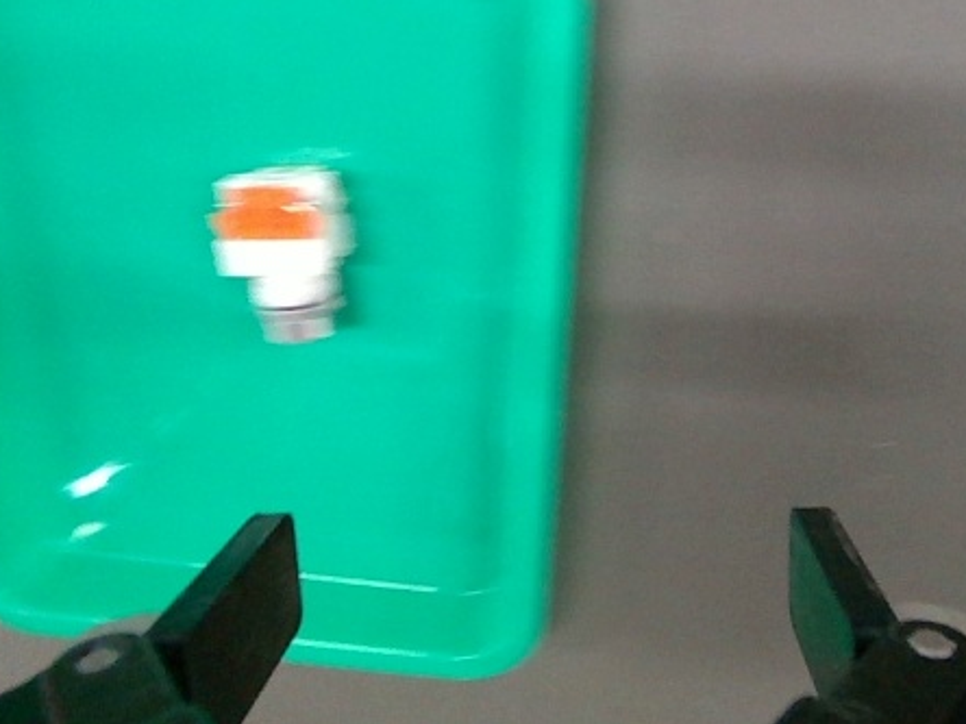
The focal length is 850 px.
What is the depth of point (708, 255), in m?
0.329
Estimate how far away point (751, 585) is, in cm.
38.7
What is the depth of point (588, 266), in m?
0.334
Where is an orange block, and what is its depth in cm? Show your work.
Position in the image: (281, 240)
Endpoints: (278, 167), (288, 341)
Size in pixels = sqrt((288 - 278)^2 + (341 - 167)^2) = 174 px
Actual size ≈ 6.6 cm
Depth = focal length * actual size / size in pixels = 850 * 6.6 / 174 = 32.2 cm
